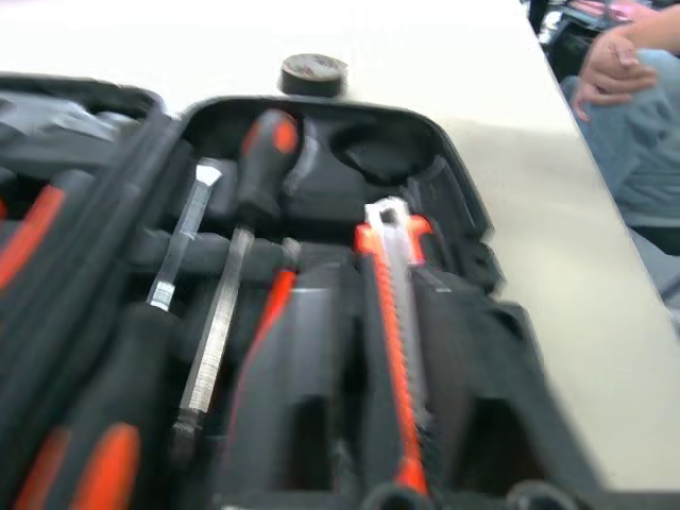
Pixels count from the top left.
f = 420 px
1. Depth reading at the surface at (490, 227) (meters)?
about 0.166 meters
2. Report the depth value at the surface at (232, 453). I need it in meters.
about 0.063 meters
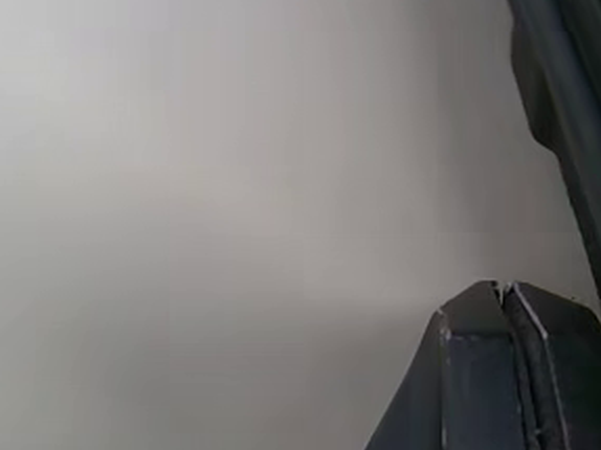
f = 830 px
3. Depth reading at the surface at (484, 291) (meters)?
about 0.079 meters
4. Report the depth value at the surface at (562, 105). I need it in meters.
about 0.079 meters
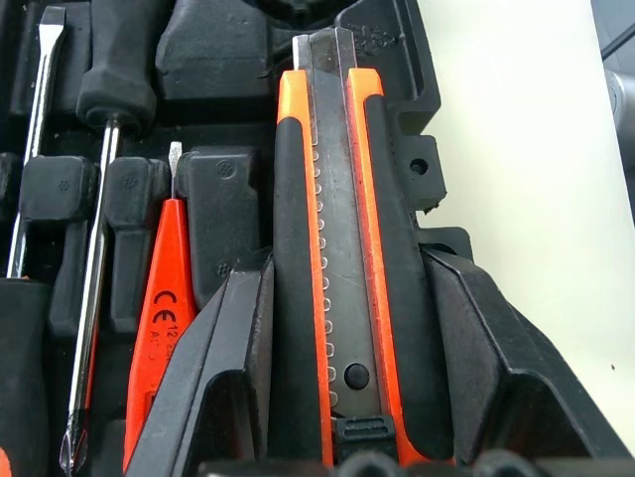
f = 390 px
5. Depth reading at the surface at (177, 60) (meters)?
about 0.120 meters
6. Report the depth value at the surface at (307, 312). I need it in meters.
about 0.082 meters
